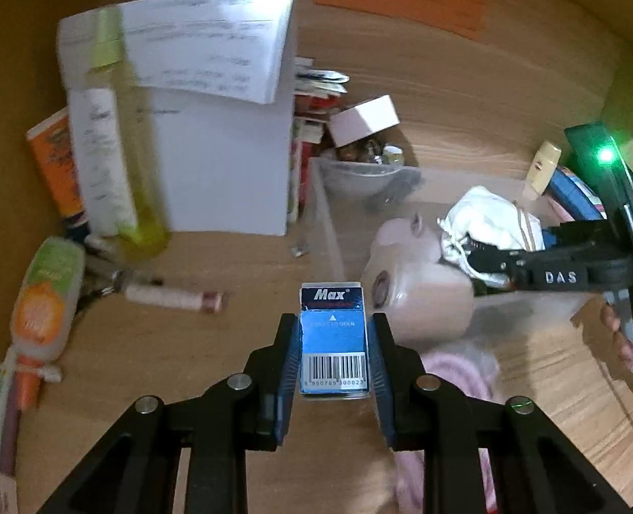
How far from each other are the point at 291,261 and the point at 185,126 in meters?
0.151

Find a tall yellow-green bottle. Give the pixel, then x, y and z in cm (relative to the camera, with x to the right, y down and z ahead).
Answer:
[120, 137], at (-14.5, -8.5, 18.4)

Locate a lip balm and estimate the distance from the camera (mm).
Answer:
[171,296], 224 mm

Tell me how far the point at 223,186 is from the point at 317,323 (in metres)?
0.188

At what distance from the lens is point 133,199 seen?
0.221 meters

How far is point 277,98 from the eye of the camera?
0.686 feet

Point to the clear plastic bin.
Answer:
(331, 217)

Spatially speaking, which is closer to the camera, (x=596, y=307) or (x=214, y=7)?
(x=214, y=7)

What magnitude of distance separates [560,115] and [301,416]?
55.7 centimetres

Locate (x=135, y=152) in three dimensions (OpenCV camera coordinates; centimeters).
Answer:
(-14.4, -8.0, 20.8)

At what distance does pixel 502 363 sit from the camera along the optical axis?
0.215 meters

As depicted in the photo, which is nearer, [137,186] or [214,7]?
[214,7]

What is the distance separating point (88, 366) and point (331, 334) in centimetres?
19.6

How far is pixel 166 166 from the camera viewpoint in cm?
24.7

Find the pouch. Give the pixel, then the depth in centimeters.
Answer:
(483, 226), 22.2 centimeters

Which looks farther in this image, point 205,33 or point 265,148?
point 265,148

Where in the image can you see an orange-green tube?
(43, 301)

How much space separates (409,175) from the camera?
0.914 feet

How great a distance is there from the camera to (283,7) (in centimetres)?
13.1

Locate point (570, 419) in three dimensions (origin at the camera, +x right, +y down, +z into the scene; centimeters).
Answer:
(21.0, 14.1, 17.1)

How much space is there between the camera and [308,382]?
11.0cm

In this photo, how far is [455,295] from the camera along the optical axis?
188 mm
